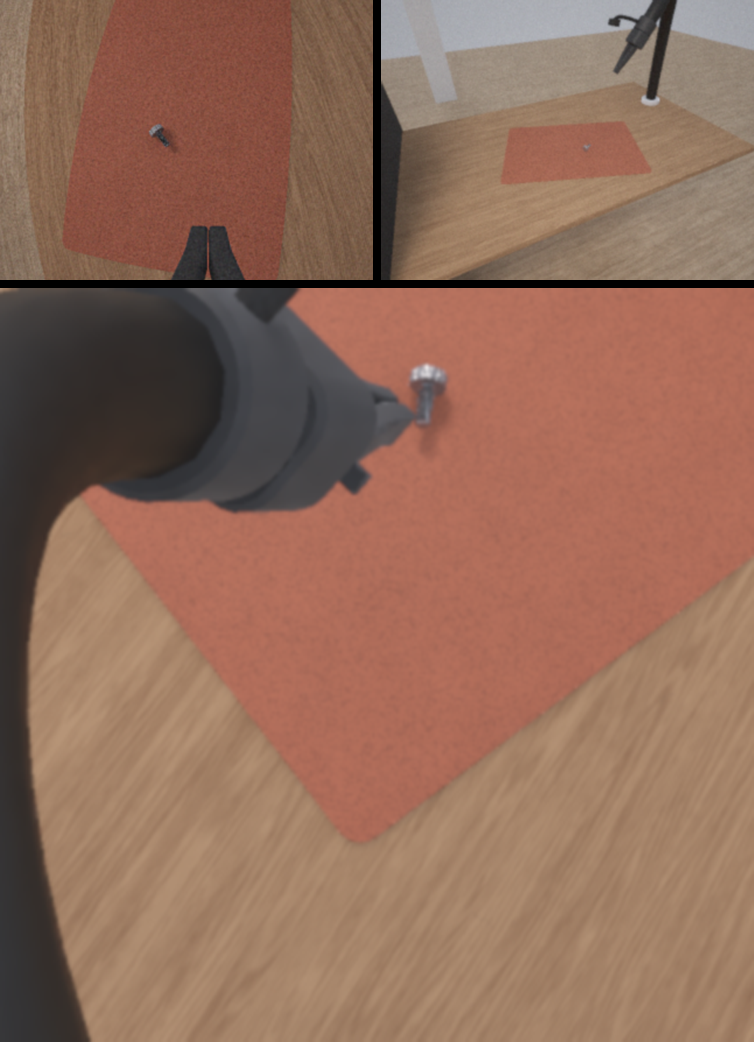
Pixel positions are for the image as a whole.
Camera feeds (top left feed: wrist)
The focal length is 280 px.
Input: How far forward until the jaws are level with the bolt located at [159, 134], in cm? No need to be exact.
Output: 29 cm.
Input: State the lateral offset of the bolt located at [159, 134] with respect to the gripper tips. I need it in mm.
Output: Left: 79 mm.
